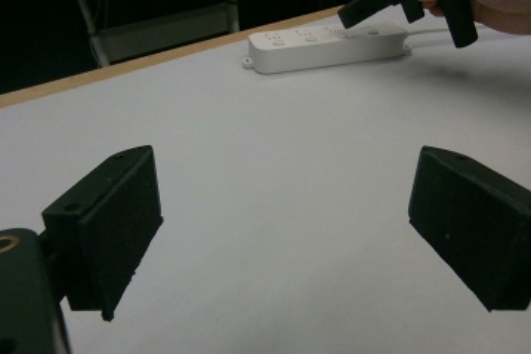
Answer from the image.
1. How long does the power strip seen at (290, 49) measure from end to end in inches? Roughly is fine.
8
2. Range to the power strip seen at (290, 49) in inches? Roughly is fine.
15
